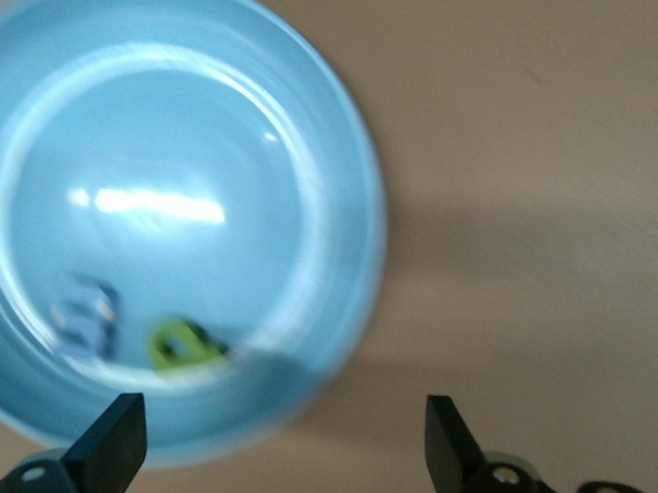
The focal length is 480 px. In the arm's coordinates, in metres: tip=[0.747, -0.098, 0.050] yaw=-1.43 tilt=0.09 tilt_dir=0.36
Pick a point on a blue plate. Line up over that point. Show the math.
Blue plate: pixel (151, 208)
Spot straight below the gripper: (292, 390)
Error right in the image ~ -0.063 m
Error up in the image ~ 0.079 m
Image right, in the arm's axes = (cos(yaw), sin(yaw)) = (cos(-1.43), sin(-1.43)) = (0.140, -0.990)
Image up, in the arm's axes = (-sin(yaw), cos(yaw)) = (0.990, 0.140)
Move = error right * image right + error up * image up = -0.063 * (0.140, -0.990) + 0.079 * (0.990, 0.140) = (0.069, 0.073) m
New position = tip + move = (0.747, -0.098) + (0.069, 0.073) = (0.816, -0.025) m
Distance to move = sqrt(0.069**2 + 0.073**2) = 0.100 m
Lined up before moving (within 0.02 m)? 0.100 >= 0.02, so no
